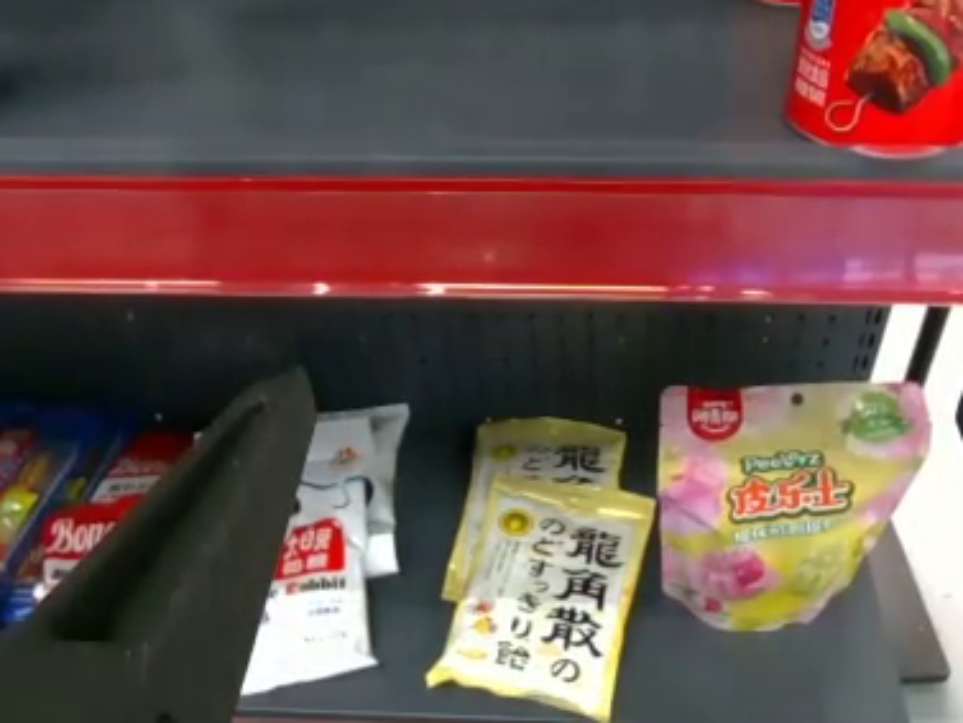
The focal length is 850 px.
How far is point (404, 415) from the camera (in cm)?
77.3
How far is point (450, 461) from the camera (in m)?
0.77
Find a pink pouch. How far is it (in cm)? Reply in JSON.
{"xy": [788, 504], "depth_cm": 55.8}
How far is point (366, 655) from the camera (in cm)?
61.0
